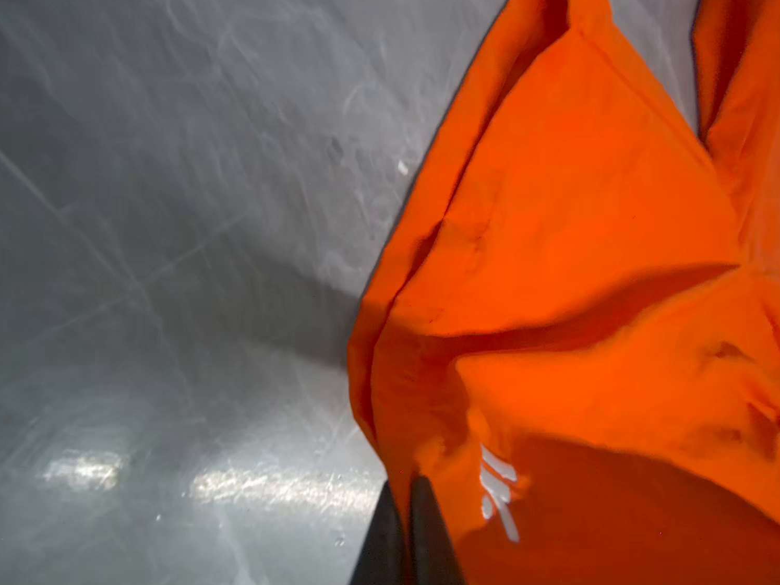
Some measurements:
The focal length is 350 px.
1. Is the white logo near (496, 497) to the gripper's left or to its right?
right
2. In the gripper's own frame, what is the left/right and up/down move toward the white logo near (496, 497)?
4.6 cm to the right, 7.7 cm down
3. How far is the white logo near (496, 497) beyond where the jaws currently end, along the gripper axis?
5.5 cm
